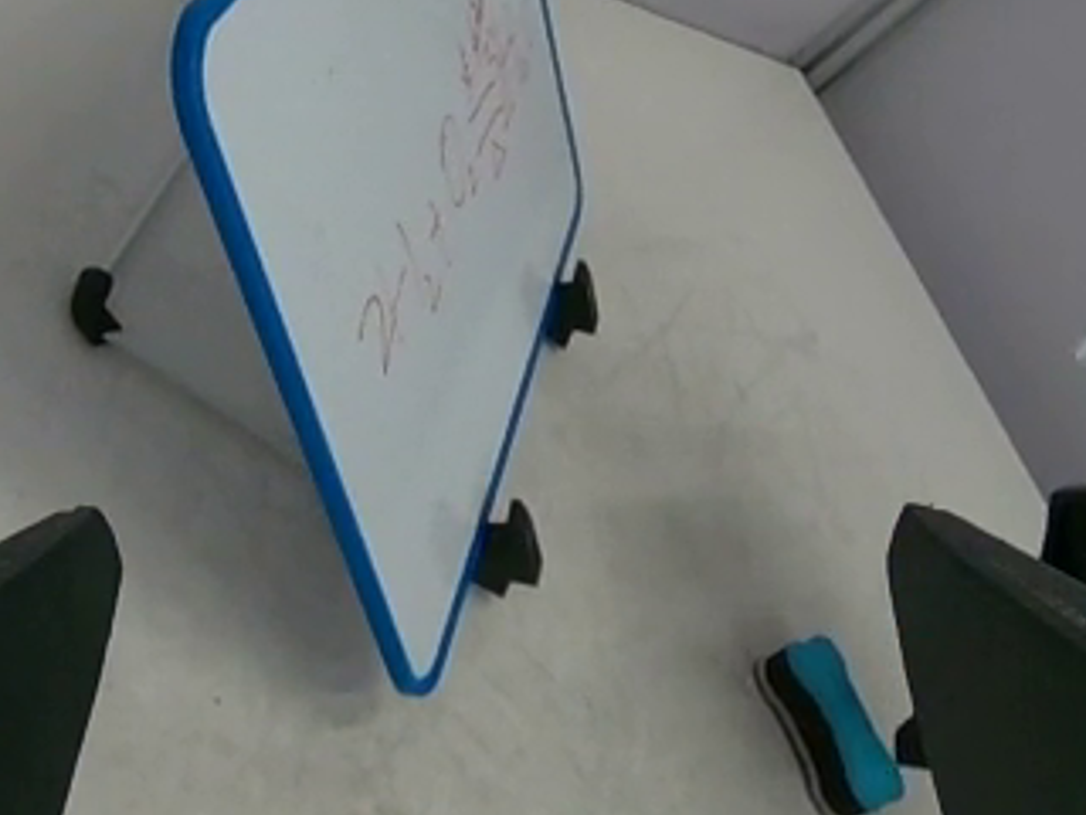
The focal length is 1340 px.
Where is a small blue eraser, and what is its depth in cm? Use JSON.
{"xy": [850, 772], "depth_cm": 51.2}
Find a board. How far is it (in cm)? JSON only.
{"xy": [375, 113], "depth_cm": 36.8}
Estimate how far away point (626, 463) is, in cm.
56.1
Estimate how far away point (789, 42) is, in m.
1.00
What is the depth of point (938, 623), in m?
0.14
